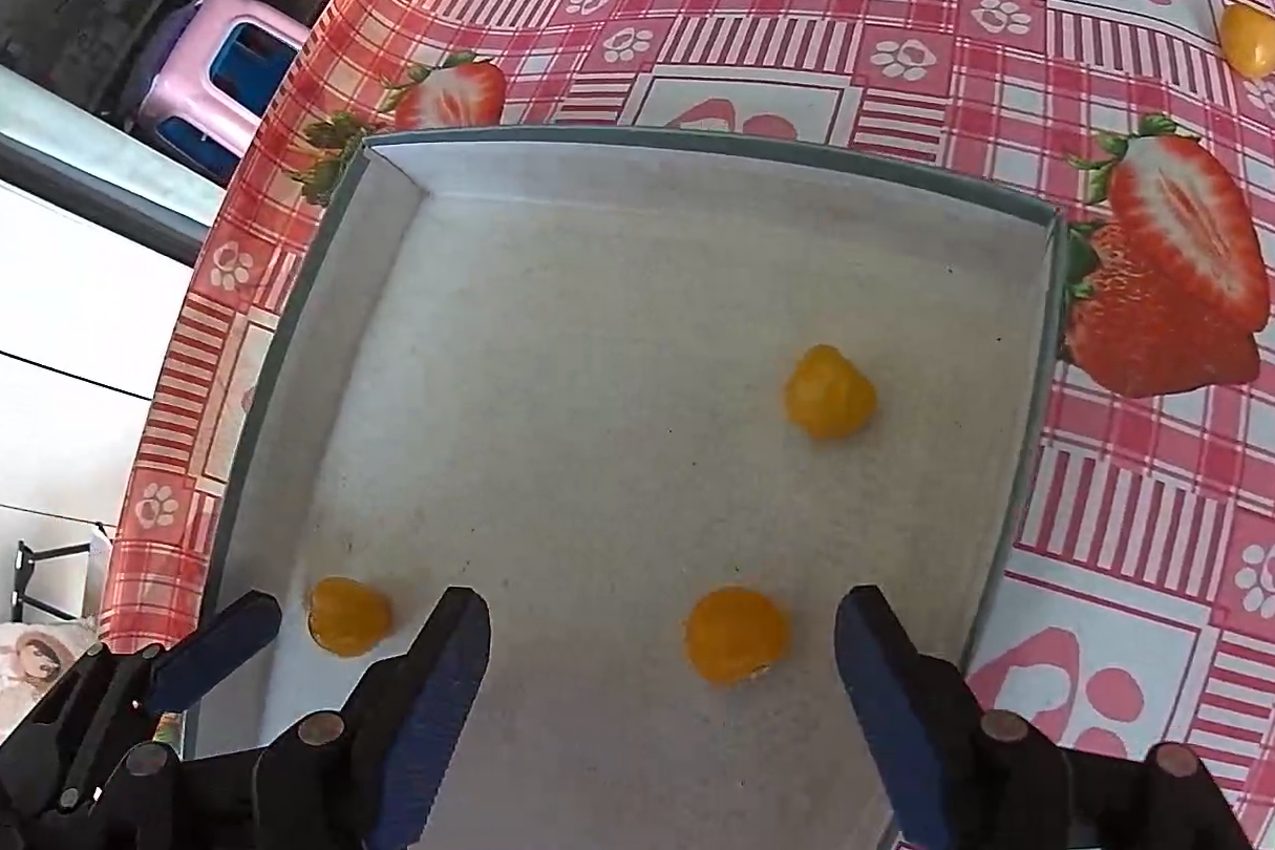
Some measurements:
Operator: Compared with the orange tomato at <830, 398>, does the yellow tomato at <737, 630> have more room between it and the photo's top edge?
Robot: Yes
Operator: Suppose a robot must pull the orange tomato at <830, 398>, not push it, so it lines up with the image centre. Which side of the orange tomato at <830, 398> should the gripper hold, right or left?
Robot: Left
